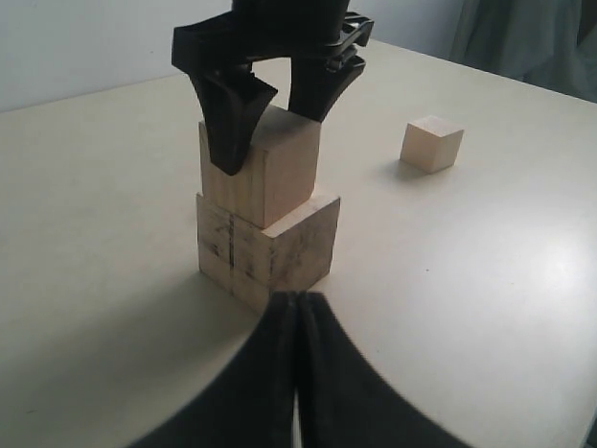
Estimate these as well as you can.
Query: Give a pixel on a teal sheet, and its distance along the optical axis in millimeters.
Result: Not in frame
Query: How far away from the viewer does pixel 169,249 sit (millimeters)?
Result: 424 mm
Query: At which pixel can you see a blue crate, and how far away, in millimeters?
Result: Not in the image
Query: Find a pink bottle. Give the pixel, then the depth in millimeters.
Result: No pink bottle in this image
Query: How far back from the lens is pixel 425,46 (millimeters)?
Result: 1331 mm
Query: I'd like the distance from the camera to the pale cube at 432,144. I need it in millimeters.
Result: 546 mm
